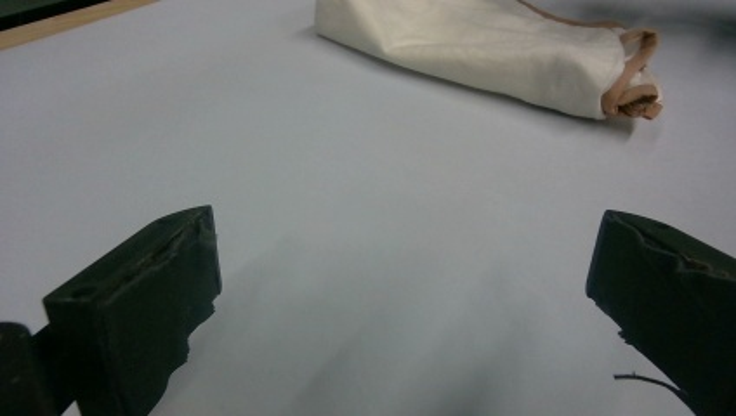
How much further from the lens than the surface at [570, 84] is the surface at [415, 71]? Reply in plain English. The depth offset of the surface at [415, 71] relative to the surface at [570, 84] is 0.047m.
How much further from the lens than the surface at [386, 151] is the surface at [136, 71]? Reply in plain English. The depth offset of the surface at [136, 71] relative to the surface at [386, 151] is 0.055m.
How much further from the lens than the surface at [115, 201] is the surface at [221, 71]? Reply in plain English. The depth offset of the surface at [221, 71] relative to the surface at [115, 201] is 0.077m.
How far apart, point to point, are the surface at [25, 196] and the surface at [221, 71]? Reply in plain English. As the crow flies, the surface at [25, 196] to the surface at [221, 71] is 0.131m.
